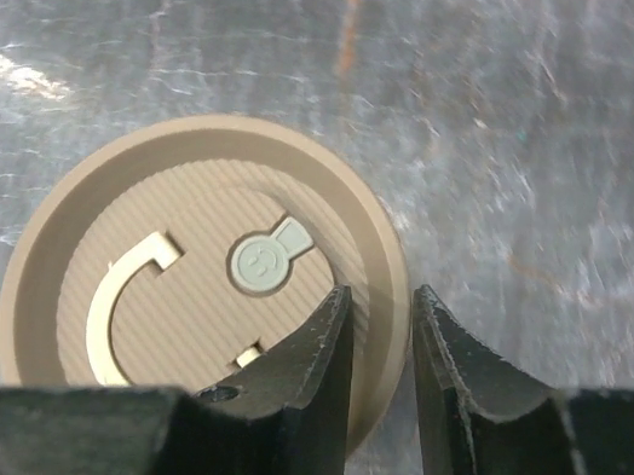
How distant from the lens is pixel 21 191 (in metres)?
0.232

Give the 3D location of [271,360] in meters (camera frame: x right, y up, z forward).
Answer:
(-0.007, -0.022, 0.093)

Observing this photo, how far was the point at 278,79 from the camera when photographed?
230 millimetres

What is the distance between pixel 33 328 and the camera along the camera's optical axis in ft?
0.531

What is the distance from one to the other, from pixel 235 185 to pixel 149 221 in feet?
0.092

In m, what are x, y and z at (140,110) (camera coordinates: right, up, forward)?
(-0.073, 0.054, 0.234)

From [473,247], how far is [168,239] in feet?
0.383

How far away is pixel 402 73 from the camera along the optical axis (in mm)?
225

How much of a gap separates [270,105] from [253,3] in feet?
0.164

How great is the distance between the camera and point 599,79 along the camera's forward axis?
0.704 feet

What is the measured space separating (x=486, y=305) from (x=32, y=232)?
0.516ft

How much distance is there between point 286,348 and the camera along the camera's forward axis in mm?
98

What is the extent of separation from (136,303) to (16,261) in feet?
0.112

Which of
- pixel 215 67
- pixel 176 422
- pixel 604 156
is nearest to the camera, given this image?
pixel 176 422

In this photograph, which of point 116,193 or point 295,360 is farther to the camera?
point 116,193

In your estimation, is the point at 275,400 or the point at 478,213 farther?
the point at 478,213

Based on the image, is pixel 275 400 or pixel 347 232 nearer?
pixel 275 400

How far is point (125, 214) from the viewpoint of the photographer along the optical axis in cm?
16.9

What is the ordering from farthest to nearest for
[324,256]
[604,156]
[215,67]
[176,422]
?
[215,67]
[604,156]
[324,256]
[176,422]

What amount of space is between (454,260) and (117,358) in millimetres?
125

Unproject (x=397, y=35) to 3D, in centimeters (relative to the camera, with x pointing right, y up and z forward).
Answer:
(3.6, 8.9, 22.8)

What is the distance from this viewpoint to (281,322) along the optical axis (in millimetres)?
157

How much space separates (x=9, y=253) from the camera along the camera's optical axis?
22.8 centimetres
